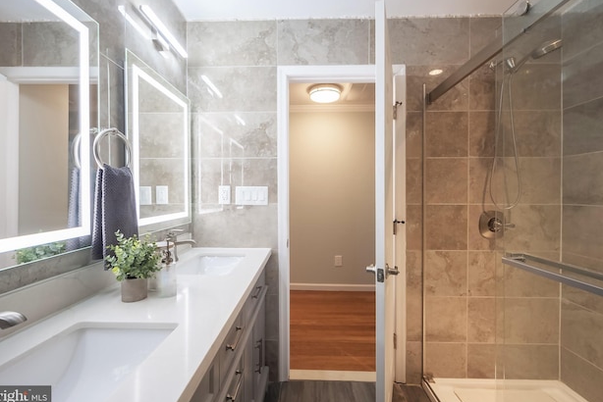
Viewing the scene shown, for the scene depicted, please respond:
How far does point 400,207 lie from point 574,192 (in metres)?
0.82

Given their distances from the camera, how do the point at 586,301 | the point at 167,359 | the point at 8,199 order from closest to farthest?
the point at 167,359
the point at 8,199
the point at 586,301

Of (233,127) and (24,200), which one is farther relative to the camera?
(233,127)

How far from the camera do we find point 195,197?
186 cm

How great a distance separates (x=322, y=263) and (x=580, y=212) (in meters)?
2.49

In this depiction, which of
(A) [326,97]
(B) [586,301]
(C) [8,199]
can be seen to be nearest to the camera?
(C) [8,199]

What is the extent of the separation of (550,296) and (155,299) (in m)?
1.83

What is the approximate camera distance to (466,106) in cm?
178

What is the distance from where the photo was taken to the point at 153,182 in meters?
1.46

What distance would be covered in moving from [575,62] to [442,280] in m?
1.35

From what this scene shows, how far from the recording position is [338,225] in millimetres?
3422

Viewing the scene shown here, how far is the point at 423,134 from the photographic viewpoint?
1810 millimetres

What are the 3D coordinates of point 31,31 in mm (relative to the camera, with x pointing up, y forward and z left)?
(506, 803, 806)

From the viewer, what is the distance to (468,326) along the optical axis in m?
1.83

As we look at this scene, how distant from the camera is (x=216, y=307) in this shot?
860mm

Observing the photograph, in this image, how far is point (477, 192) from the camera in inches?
70.9

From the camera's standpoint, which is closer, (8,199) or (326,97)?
(8,199)

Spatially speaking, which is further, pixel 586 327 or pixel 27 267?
pixel 586 327

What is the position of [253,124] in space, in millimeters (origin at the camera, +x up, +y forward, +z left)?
(517, 1828, 321)

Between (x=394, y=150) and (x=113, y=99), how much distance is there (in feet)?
5.03

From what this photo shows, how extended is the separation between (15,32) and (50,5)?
18cm

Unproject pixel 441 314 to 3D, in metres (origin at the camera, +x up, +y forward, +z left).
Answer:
(-0.75, 1.84, -0.92)

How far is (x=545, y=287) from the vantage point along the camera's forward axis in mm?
1412
